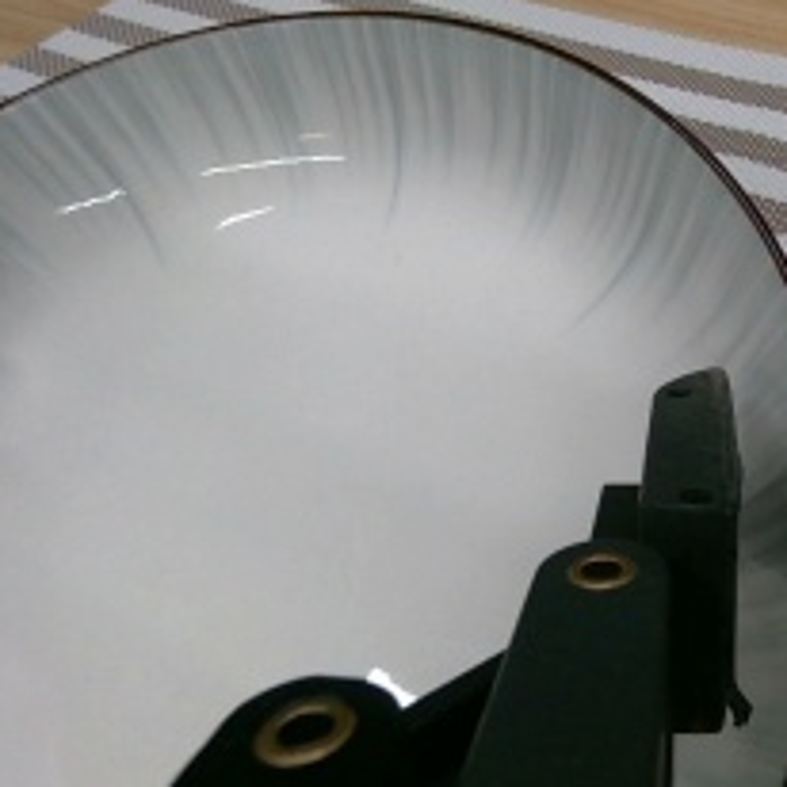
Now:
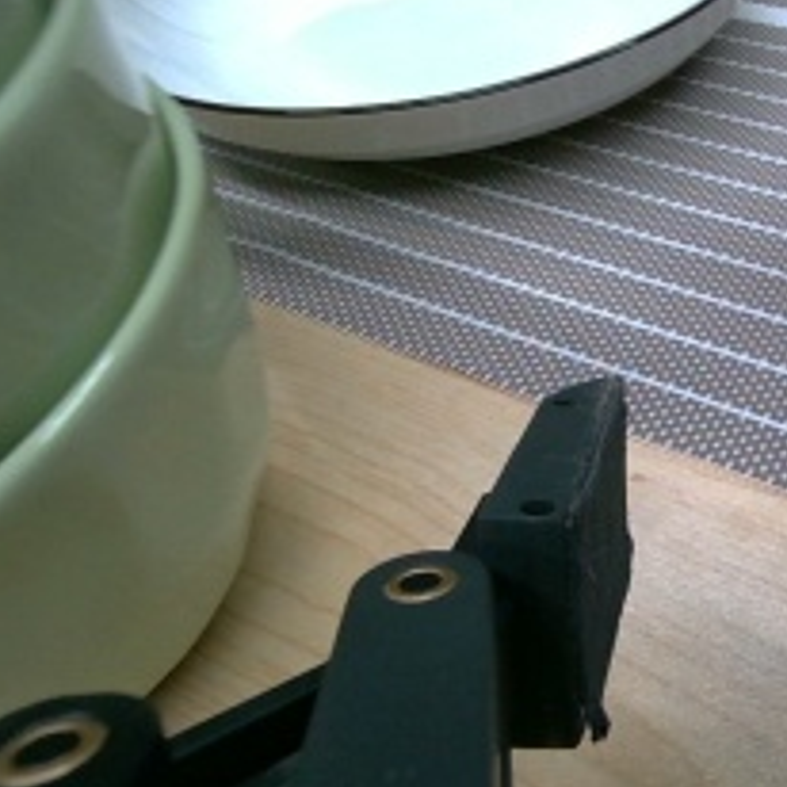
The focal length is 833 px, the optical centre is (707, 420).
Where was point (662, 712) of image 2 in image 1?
out of view
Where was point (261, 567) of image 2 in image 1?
out of view
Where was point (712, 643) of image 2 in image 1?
out of view
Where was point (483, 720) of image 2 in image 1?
on the gripper
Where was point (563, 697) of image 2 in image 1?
on the gripper
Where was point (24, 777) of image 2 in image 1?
on the gripper
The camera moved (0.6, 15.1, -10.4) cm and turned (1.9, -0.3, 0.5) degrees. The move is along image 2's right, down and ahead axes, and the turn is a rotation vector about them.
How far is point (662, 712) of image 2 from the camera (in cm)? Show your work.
Match in image 1: out of view, so can't triangulate
Estimated depth ≈ 12.2 cm
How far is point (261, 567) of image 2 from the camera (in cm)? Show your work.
Match in image 1: out of view, so can't triangulate
Estimated depth ≈ 13.9 cm
